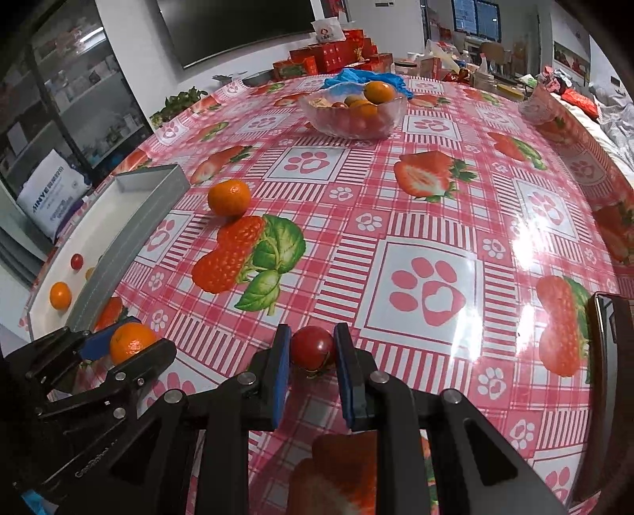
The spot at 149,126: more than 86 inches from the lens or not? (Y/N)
N

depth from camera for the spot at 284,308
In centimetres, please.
About 14.7 centimetres from the camera.

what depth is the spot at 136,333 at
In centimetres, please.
Close to 12.6 centimetres.

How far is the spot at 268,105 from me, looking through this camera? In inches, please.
Around 15.7 inches.

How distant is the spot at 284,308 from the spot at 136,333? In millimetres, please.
Around 102 millimetres.

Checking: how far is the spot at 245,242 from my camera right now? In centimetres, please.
18.6 centimetres.

